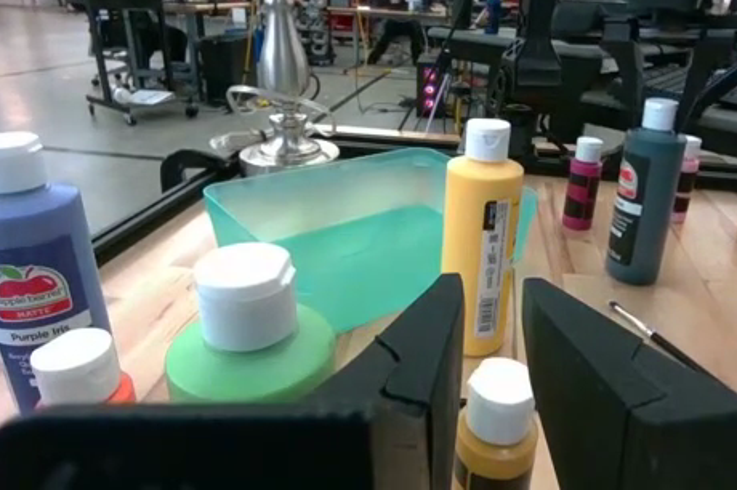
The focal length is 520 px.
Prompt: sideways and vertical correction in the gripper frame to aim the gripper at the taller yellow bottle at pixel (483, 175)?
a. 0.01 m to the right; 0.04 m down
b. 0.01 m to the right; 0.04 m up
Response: a.

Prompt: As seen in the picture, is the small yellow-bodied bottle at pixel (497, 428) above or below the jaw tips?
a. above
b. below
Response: b.

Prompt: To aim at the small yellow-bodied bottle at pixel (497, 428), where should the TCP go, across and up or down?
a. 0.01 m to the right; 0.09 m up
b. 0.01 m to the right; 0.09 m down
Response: b.

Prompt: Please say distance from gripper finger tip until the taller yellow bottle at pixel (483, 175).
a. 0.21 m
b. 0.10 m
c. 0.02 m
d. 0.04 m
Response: a.

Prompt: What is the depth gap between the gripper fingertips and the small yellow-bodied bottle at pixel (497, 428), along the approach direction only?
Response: 0.06 m

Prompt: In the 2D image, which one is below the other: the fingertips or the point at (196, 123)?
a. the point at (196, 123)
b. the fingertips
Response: b.

